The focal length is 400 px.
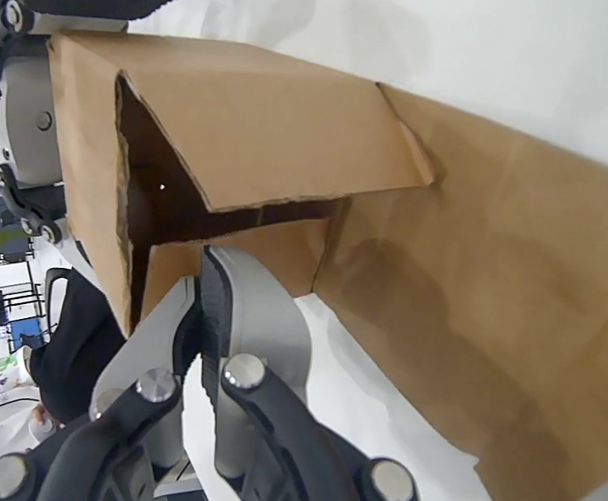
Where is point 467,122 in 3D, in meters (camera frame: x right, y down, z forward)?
(0.039, -0.031, 0.106)

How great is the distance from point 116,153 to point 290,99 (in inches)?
1.82

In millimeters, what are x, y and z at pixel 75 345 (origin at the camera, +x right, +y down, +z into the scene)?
(-360, 150, 558)

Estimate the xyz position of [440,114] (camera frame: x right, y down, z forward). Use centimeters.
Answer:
(3.4, -3.5, 11.0)

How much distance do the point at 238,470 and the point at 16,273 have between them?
6.21 meters

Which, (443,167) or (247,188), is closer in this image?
(247,188)

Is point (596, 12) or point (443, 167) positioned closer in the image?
point (596, 12)

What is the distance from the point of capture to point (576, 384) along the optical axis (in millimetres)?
96

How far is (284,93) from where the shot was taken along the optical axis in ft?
0.34

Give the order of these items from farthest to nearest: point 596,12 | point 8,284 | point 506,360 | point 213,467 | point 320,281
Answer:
1. point 8,284
2. point 213,467
3. point 320,281
4. point 506,360
5. point 596,12

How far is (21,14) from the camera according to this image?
109 mm

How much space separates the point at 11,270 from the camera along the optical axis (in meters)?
4.78

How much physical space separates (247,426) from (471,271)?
0.230 ft

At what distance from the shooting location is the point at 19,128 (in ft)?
0.48

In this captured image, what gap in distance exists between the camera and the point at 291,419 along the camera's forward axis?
0.07 m

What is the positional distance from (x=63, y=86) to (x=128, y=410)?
0.10 m

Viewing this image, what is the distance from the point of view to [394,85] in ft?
0.39

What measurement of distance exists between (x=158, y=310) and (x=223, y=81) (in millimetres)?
62

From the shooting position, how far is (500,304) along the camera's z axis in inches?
4.19

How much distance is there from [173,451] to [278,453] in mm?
26

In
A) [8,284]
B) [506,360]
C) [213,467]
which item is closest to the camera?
[506,360]

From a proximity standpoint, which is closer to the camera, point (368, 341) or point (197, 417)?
point (368, 341)

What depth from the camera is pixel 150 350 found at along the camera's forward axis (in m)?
0.09
